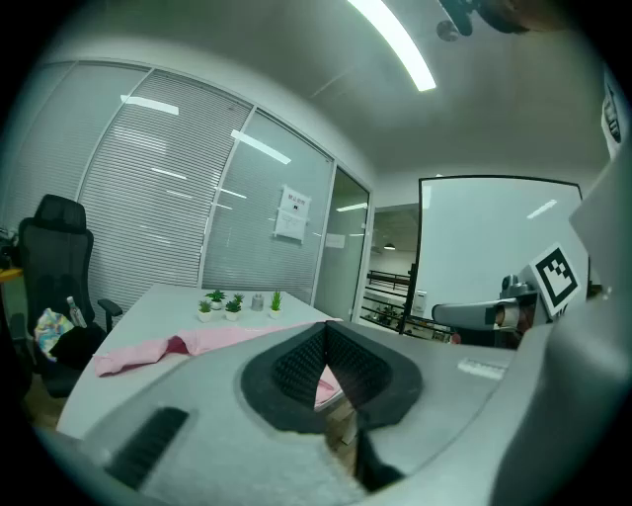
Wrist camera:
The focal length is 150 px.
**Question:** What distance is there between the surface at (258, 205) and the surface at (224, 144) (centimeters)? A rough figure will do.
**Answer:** Around 58 cm

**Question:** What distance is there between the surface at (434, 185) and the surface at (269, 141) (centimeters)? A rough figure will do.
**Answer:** Around 141 cm

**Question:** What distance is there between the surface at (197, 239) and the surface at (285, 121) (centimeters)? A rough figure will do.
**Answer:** Around 139 cm

